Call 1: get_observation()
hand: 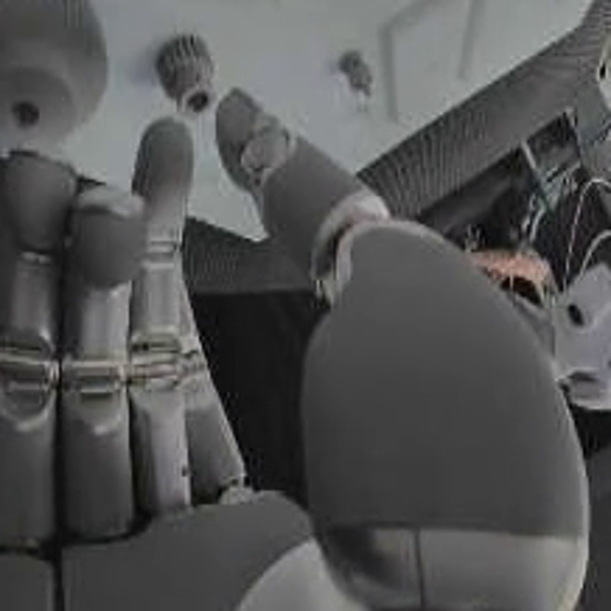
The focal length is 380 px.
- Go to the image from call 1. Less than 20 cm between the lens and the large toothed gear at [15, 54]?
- yep
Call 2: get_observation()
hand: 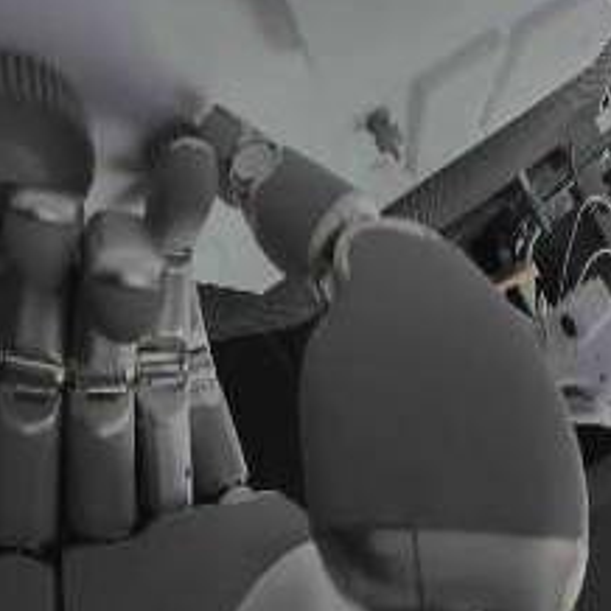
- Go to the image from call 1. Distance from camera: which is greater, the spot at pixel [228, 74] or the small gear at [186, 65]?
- The spot at pixel [228, 74] sits farther back.
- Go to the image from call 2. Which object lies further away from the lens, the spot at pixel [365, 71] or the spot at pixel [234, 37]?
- The spot at pixel [365, 71] lies farther out.
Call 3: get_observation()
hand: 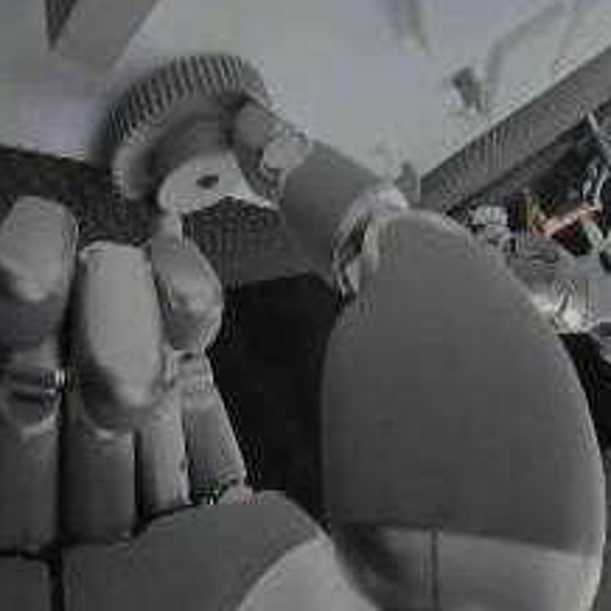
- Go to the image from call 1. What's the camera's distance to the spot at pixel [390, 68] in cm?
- About 21.7 cm.
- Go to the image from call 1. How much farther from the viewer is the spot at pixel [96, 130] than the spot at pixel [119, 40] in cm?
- The spot at pixel [96, 130] is 3.1 cm farther back.
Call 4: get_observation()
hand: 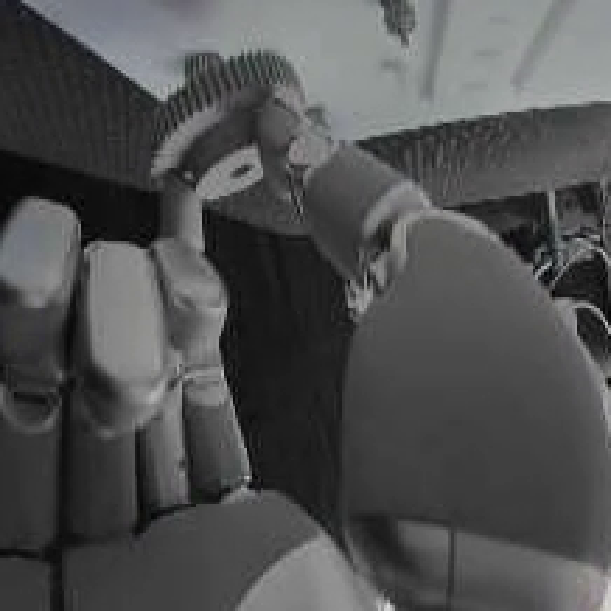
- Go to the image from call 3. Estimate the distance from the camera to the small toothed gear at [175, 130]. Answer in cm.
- Around 10.6 cm.
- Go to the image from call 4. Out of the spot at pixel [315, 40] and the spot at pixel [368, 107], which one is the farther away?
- I'd go with the spot at pixel [368, 107].
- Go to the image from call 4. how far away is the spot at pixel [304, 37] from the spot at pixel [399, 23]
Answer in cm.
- Just about 5.1 cm.
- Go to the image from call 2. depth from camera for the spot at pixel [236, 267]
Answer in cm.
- Somewhere near 26.6 cm.
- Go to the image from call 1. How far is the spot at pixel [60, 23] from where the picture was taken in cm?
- It's 8.2 cm away.
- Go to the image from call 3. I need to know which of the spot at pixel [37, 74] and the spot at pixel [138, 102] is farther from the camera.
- The spot at pixel [138, 102] is farther.
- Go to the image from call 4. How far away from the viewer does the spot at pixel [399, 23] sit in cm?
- Maybe 14.5 cm.
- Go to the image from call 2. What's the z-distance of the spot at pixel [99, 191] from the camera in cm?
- Around 11.7 cm.
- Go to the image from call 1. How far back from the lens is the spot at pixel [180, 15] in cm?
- I'd estimate 11.8 cm.
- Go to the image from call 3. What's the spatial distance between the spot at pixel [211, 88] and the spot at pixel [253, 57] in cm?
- Roughly 2.4 cm in a straight line.
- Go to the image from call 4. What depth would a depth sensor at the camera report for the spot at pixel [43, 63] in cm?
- 14.5 cm from the camera.
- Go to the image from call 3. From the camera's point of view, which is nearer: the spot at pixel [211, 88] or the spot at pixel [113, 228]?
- That's the spot at pixel [211, 88].
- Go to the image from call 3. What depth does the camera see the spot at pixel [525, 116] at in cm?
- It's 37.5 cm away.
